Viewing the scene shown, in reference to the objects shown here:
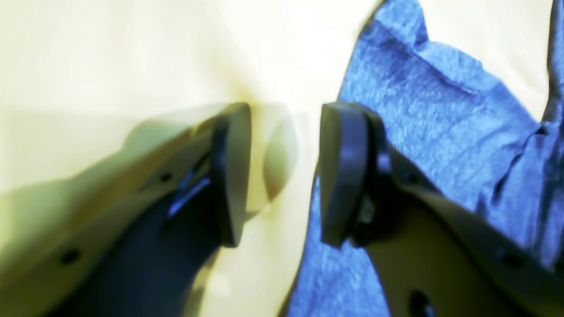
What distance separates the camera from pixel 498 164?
274 millimetres

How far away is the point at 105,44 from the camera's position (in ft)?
0.39

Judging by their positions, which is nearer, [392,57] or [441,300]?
[441,300]

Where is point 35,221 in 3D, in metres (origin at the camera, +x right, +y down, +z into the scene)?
(-0.080, 0.020, 0.112)

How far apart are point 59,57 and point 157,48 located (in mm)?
31

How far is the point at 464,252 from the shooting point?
0.203 ft

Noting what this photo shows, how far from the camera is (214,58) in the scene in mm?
138

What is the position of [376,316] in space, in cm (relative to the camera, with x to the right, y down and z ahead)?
(5.5, 9.1, 19.1)

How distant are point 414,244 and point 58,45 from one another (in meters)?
0.12

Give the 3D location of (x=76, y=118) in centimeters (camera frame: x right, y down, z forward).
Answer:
(-6.9, -1.4, 11.6)

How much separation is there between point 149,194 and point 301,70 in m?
0.10

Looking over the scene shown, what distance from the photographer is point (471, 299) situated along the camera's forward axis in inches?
2.37

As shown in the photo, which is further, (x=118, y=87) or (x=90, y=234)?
(x=118, y=87)

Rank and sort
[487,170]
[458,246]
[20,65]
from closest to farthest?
[458,246] < [20,65] < [487,170]

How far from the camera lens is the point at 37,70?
108 mm

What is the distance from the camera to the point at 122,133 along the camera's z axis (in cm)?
12.3

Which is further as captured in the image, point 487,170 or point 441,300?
point 487,170

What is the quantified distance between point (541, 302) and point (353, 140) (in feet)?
0.17

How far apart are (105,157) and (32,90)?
0.03 metres

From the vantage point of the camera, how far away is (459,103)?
0.739ft

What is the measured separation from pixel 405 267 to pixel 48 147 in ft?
0.38

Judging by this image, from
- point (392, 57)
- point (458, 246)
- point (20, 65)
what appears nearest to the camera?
point (458, 246)

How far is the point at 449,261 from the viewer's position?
0.217ft
